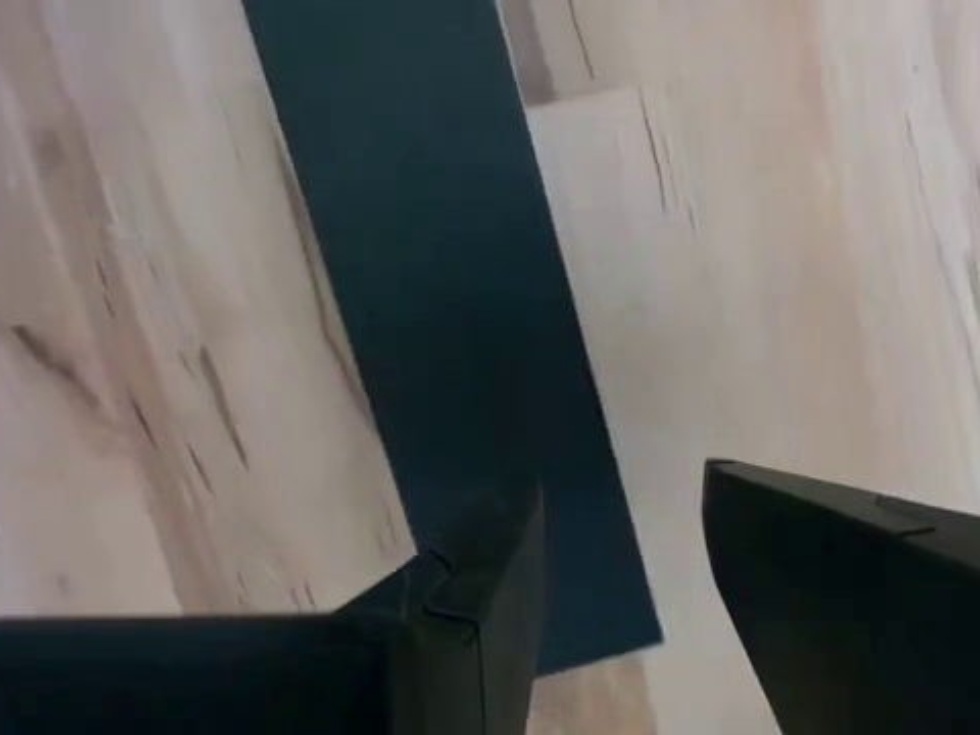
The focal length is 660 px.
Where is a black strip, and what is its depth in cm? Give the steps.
Pixel: (388, 74)
Edges: (355, 350), (566, 287)
Size in pixels = sqrt((566 - 355)^2 + (350 - 287)^2) = 220 px
Physical size ≈ 6.4 cm
Distance = focal length * physical size / size in pixels = 660 * 6.4 / 220 = 19.2 cm
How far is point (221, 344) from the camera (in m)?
0.192
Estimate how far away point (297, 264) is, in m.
0.190
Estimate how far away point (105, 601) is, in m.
0.200
